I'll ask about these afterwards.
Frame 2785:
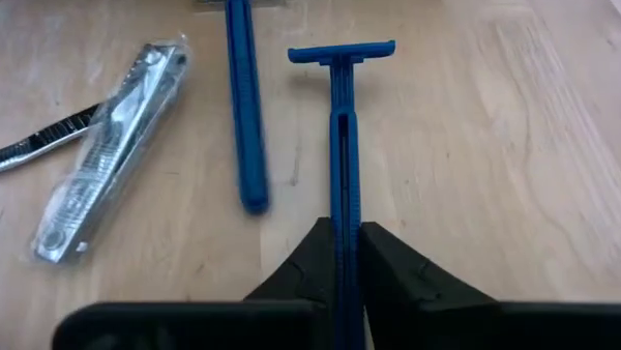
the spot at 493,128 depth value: 10.8 cm.
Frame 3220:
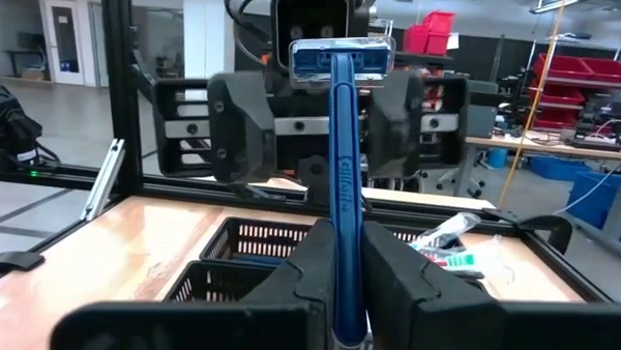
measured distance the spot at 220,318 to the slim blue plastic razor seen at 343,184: 7.5 cm.
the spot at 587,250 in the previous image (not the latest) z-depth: 9.7 cm.
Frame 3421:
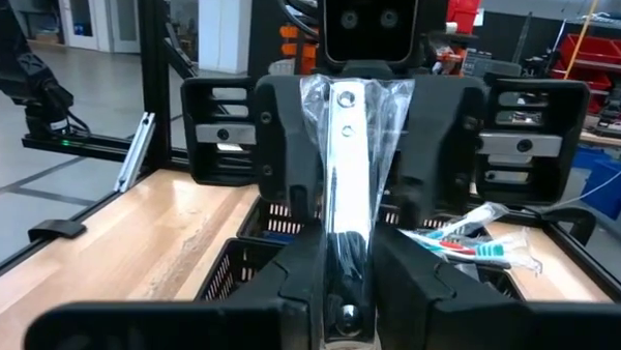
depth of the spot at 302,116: 12.9 cm.
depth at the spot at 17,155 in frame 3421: 248.6 cm.
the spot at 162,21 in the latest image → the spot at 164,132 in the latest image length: 19.1 cm.
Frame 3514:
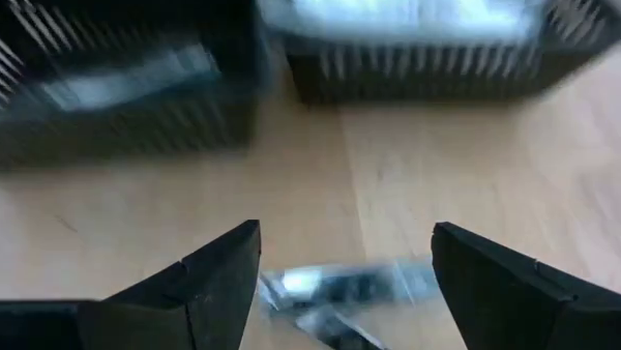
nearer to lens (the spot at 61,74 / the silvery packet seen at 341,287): The silvery packet seen at 341,287.
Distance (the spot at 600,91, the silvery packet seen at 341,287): 19.4 cm.
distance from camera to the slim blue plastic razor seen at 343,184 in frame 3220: 10.5 cm.
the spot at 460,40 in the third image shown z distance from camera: 194.0 cm.
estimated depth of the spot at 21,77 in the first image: 9.5 cm.
